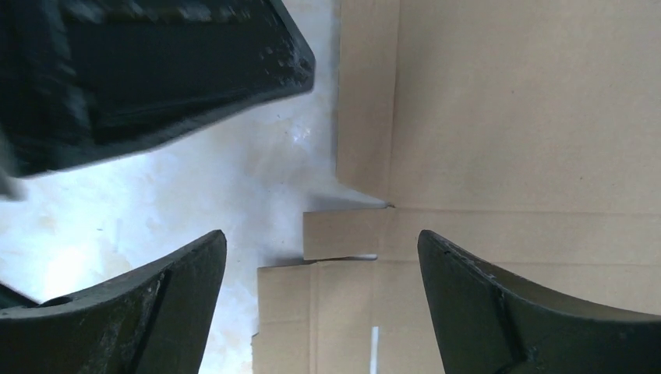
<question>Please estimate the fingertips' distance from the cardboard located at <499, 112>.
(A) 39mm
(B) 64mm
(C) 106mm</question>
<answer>C</answer>
